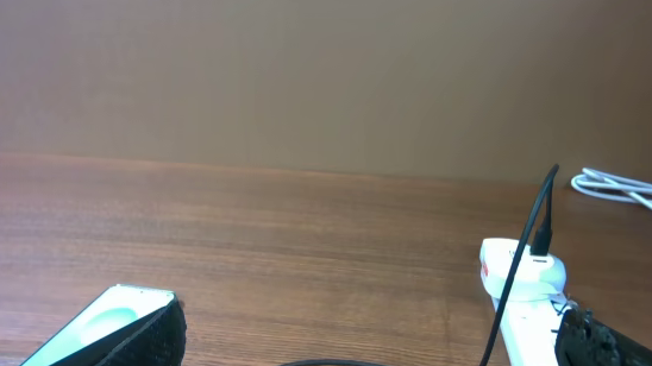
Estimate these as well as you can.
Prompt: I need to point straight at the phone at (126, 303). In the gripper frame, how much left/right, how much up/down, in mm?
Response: left by 218, then down by 164

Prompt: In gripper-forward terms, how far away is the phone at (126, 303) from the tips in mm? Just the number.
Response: 191

